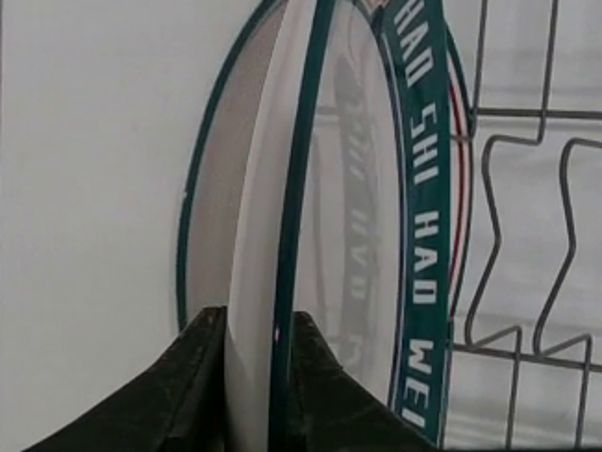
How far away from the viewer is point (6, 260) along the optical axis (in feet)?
1.515

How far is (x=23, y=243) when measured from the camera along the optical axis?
17.97 inches

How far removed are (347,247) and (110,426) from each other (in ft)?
0.435

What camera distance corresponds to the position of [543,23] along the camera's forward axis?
1.108ft

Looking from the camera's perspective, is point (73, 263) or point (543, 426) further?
point (73, 263)

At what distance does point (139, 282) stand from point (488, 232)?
20.2 centimetres

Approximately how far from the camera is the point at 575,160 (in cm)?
33.6

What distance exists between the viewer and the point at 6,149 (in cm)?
45.9

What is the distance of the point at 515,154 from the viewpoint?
345 mm

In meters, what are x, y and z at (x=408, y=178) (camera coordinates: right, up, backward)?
(0.036, 0.016, -0.247)

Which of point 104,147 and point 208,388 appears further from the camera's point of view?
point 104,147

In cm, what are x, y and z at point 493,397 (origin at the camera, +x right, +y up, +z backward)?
(9.4, -8.4, -35.3)

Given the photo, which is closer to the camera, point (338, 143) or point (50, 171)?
point (338, 143)

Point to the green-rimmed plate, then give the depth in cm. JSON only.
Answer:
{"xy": [415, 125], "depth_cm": 24.3}

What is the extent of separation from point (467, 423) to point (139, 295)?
0.652 feet

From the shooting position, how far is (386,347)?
246 millimetres

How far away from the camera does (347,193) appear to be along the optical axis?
209mm

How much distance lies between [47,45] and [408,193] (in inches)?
11.44
